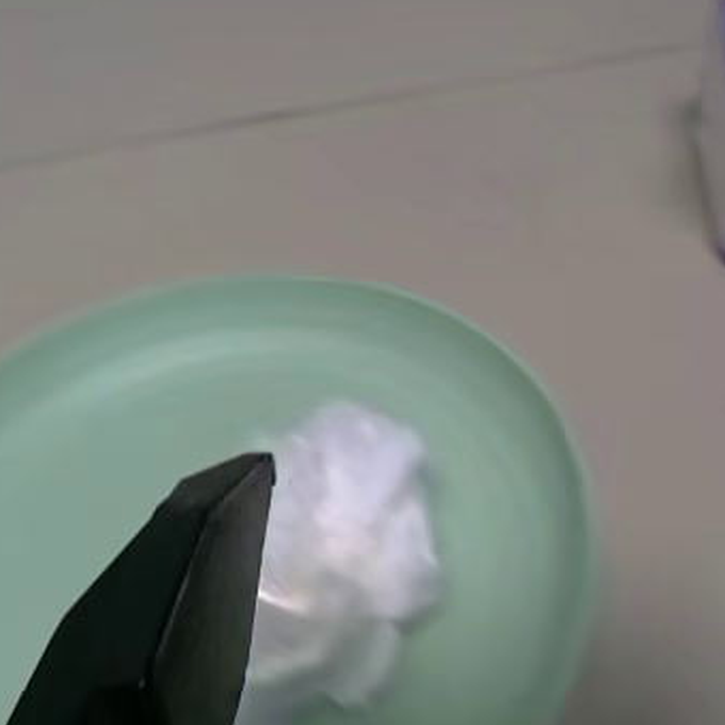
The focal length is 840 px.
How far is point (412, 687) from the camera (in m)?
0.18
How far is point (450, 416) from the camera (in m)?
0.23
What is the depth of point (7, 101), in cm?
40.8
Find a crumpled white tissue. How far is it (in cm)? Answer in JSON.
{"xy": [355, 544], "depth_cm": 18.2}
